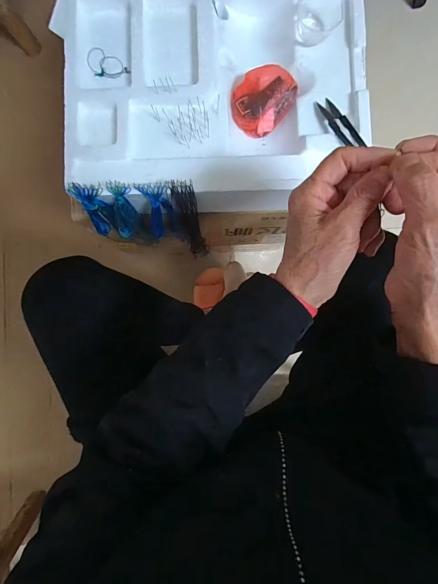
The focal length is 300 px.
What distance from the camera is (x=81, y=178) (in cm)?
38.4

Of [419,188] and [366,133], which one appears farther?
[366,133]

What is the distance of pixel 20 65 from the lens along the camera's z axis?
1012 mm

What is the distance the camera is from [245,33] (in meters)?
0.42

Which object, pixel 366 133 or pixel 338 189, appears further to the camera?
pixel 366 133

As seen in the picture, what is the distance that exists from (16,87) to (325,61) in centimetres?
112.4

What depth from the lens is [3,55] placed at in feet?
3.18

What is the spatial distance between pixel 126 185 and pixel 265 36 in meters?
0.29

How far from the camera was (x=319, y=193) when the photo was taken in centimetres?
22.4

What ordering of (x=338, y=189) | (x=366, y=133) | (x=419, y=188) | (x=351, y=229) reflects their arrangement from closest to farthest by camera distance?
(x=419, y=188) → (x=351, y=229) → (x=338, y=189) → (x=366, y=133)

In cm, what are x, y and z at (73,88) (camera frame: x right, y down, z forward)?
(-19.2, -26.8, 39.1)

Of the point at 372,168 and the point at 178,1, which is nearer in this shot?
the point at 372,168

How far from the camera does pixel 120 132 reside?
1.293ft

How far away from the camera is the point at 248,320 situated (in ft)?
0.77

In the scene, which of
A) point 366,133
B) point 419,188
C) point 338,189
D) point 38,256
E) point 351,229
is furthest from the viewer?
point 38,256

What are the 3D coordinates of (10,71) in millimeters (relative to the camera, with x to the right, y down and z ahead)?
(-699, -742, 998)

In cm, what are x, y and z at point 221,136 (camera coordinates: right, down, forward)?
(0.3, -21.0, 40.3)

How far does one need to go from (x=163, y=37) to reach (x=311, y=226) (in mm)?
374

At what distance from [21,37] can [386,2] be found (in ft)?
3.42

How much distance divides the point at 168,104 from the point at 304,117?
0.18 meters

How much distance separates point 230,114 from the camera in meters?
0.41

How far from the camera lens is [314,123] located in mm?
394
